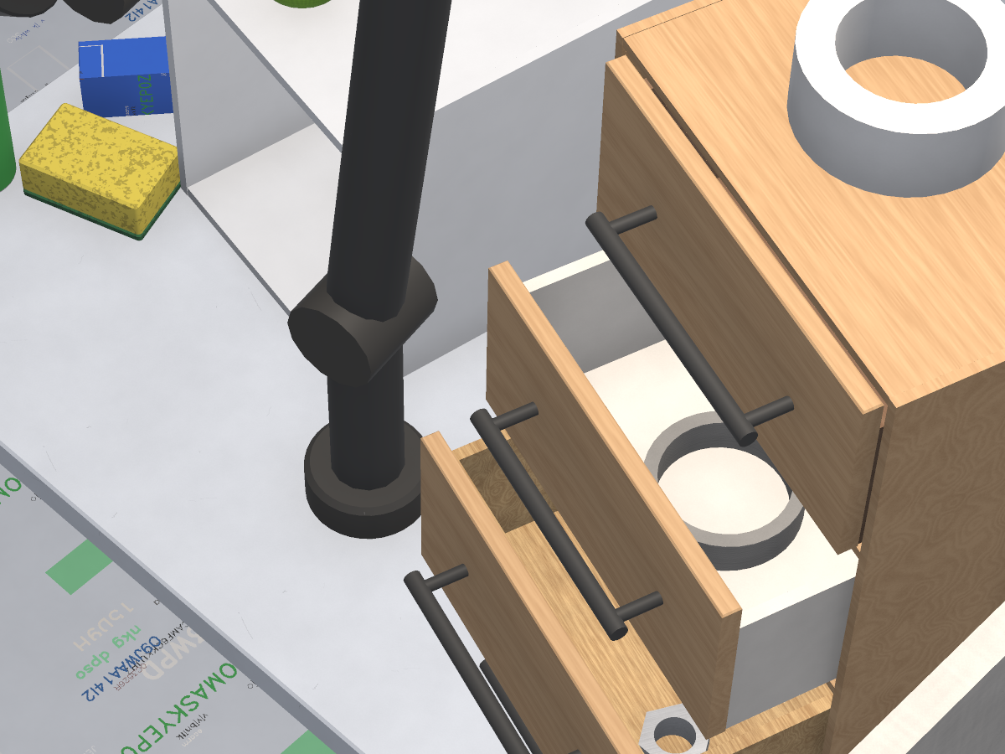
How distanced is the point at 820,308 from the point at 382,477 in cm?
58.8

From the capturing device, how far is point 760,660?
1667mm

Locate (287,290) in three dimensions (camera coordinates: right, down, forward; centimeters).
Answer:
(-15.0, -6.0, 221.8)

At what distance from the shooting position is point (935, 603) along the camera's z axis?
5.549ft

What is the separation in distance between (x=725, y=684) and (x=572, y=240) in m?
0.594

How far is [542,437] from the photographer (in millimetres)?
1765

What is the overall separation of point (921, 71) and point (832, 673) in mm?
330

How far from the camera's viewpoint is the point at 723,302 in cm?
162.9

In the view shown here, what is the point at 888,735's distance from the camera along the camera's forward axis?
154.5 cm

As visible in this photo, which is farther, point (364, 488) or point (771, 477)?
point (364, 488)

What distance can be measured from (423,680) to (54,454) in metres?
0.306

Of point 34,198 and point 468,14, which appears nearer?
point 468,14

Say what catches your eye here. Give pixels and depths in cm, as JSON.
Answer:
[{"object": "sponge", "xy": [100, 171], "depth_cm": 224.2}]

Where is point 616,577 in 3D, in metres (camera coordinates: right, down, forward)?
(0.062, 0.110, 1.737)

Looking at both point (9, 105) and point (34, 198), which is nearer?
point (34, 198)

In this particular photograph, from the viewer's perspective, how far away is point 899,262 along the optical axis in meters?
1.563

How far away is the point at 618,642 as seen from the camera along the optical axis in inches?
74.51

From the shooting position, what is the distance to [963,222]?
5.181 feet
